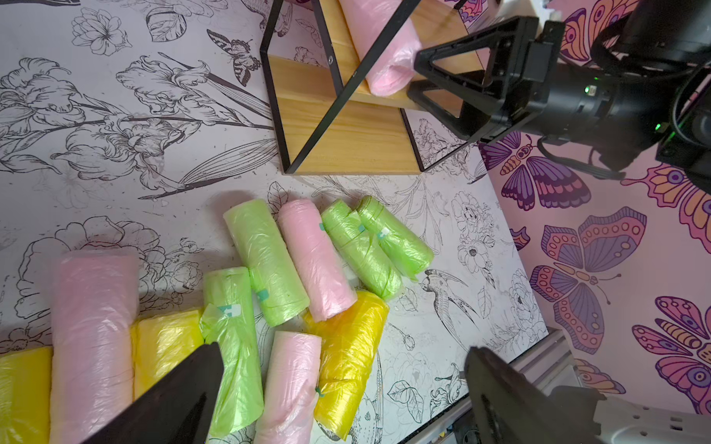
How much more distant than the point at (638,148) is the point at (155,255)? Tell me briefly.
Estimated 4.0 centimeters.
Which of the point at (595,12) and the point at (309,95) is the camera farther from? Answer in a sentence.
That's the point at (595,12).
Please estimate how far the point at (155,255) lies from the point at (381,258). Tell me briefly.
Roughly 26.3 centimeters in a straight line.
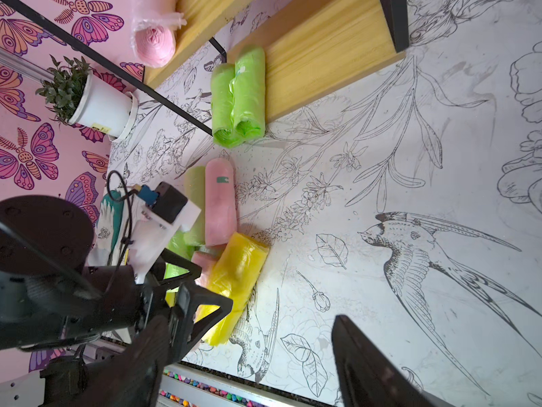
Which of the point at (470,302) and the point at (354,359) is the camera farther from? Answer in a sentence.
That's the point at (470,302).
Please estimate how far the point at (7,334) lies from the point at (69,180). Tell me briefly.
Roughly 74.6 centimeters in a straight line.
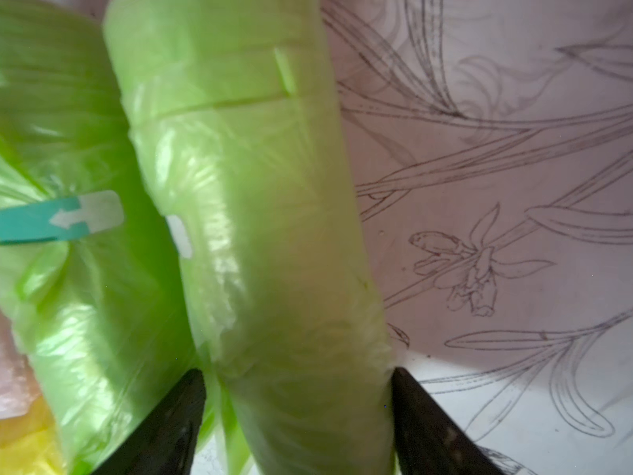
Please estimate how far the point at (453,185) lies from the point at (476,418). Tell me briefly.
Roughly 9.3 centimeters in a straight line.
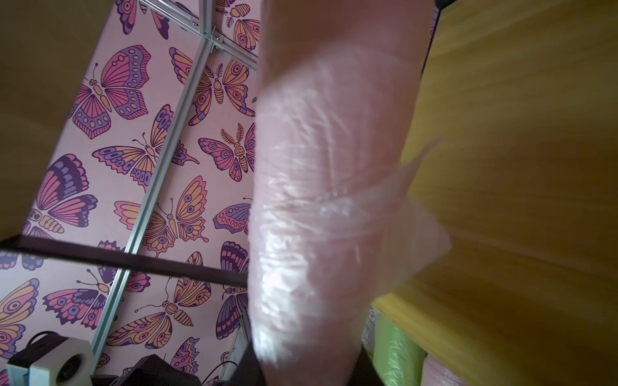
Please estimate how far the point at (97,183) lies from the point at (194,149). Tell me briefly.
Roughly 25.6 centimeters in a straight line.
